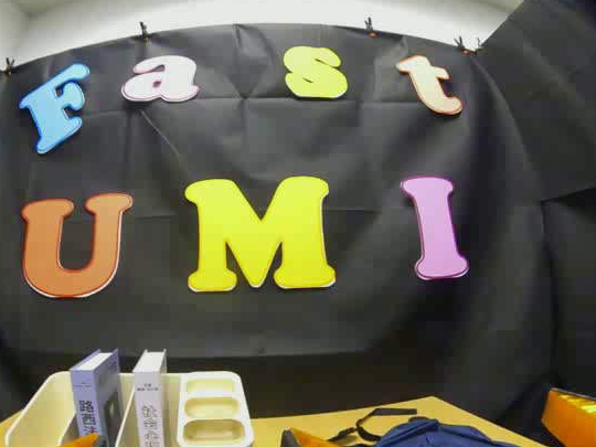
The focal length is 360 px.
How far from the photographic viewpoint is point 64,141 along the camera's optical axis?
2.545 ft

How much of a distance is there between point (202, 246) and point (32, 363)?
53.5 cm

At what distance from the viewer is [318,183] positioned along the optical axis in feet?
2.815

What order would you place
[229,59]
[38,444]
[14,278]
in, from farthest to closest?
[229,59] > [14,278] > [38,444]

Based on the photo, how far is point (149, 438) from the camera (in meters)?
0.316

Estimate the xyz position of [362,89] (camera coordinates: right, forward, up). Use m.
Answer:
(0.217, 0.980, 0.460)

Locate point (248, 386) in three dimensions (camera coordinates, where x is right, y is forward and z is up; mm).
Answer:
(-95, 686, -406)

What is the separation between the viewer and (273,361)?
28.00 inches

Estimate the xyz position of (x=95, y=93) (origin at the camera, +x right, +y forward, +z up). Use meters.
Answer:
(-0.543, 0.837, 0.470)

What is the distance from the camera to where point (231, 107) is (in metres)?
0.889

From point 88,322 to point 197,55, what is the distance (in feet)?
3.003

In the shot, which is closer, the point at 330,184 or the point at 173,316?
the point at 173,316

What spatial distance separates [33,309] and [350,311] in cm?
76.0

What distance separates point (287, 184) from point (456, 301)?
533 millimetres

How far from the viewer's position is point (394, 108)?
955 millimetres

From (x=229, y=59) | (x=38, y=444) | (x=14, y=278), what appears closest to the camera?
(x=38, y=444)

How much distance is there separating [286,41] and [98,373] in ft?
3.713

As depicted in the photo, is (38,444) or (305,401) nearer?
(38,444)

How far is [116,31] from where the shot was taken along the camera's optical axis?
3.205 ft

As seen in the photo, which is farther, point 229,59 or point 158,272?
point 229,59

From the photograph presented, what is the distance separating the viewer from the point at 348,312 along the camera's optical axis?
787mm

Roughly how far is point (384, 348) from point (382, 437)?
347 millimetres

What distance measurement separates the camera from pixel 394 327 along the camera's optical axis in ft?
2.613
